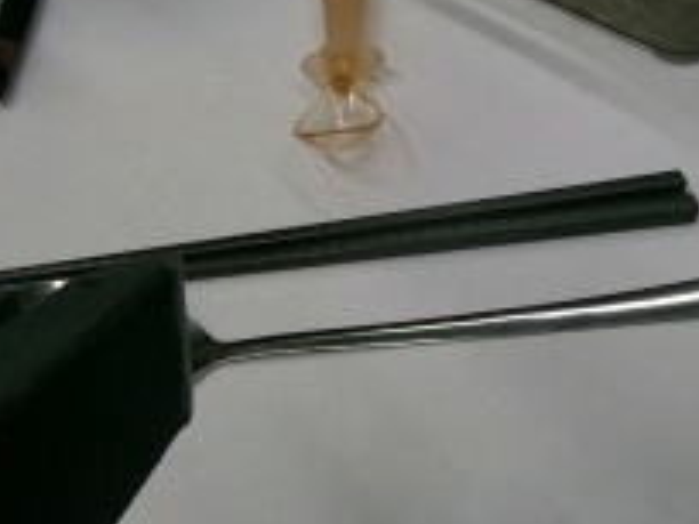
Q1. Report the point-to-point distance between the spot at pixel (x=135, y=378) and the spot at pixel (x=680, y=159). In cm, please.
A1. Roughly 17.2 cm.

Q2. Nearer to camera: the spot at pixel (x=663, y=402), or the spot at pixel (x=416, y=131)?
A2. The spot at pixel (x=663, y=402).

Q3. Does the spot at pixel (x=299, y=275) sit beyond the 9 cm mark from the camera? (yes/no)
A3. Yes.

